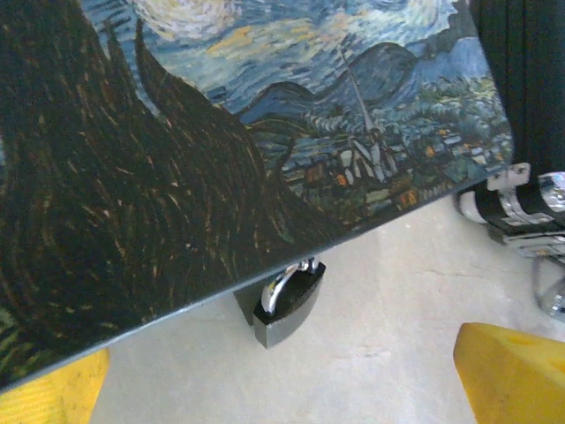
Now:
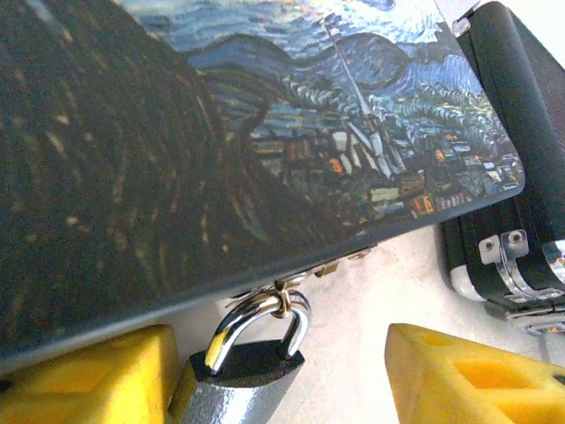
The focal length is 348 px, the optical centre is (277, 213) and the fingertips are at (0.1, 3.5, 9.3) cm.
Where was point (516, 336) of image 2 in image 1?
[510, 257]
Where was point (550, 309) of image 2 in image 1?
[541, 233]
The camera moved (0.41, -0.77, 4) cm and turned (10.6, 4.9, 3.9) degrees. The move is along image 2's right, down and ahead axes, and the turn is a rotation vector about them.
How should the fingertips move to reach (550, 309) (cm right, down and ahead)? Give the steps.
Match in image 1: (541, 233)
Lens distortion: small
Corrected for the turn = (541, 233) rotated by (-10.6, -4.9, -3.9) degrees = (505, 279)
Disparity in x = 505 − 550 = -45 px
Pixels from centre = 505 − 277 = 228 px
Depth = (focal length × move right − pixels from centre × move ahead) ÷ disparity = (348 × 0.41 − 228 × 4) ÷ (-45) = (142.68 − 912) ÷ (-45) = -769.32 ÷ (-45) = 17.1 cm
Right of the camera ≈ 13.6 cm
Down from the camera ≈ 4.8 cm
From the fingertips = (right, down, depth) − fingertips = (13.6, 4.8, 17.1) − (0.1, 3.5, 9.3) = (13.5, 1.3, 7.8) cm
Between the fingers? no
